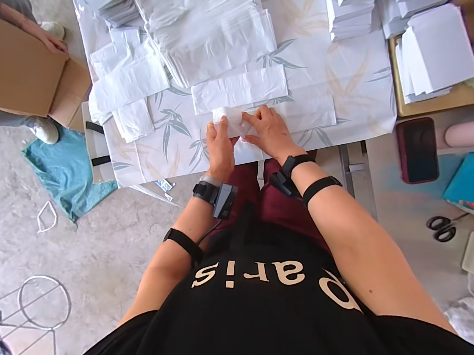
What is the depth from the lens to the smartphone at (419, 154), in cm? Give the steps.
Edges: (414, 118), (421, 183)
Actual size across the line of sight ≈ 17.4 cm
Size in the image = sqrt((421 - 414)^2 + (183 - 118)^2) = 65 px
Focal length ≈ 200 px
Distance from the camera = focal length * actual size / size in the image = 200 * 17.4 / 65 = 53.5 cm
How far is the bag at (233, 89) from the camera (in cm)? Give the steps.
Edges: (192, 100), (286, 80)
Actual size across the line of sight ≈ 25.4 cm
Size in the image = sqrt((286 - 192)^2 + (100 - 80)^2) = 96 px
Distance from the camera = focal length * actual size / size in the image = 200 * 25.4 / 96 = 52.9 cm
